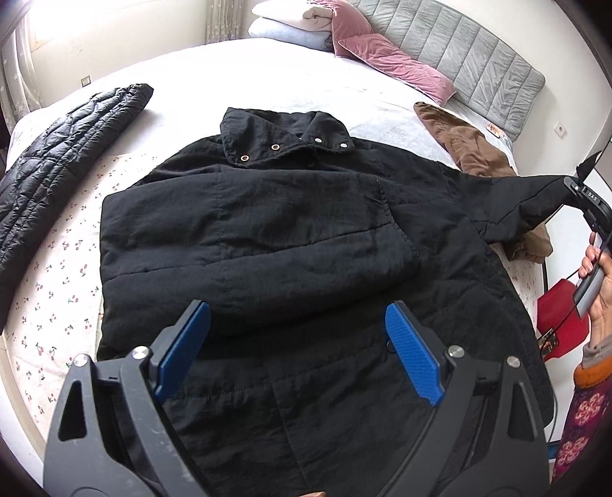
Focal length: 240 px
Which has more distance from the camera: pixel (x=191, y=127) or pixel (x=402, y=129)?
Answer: pixel (x=402, y=129)
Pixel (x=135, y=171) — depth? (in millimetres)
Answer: 308 mm
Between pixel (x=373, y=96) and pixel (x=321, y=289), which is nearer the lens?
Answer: pixel (x=321, y=289)
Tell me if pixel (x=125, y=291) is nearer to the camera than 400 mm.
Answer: yes
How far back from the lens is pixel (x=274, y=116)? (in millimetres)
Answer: 408 mm
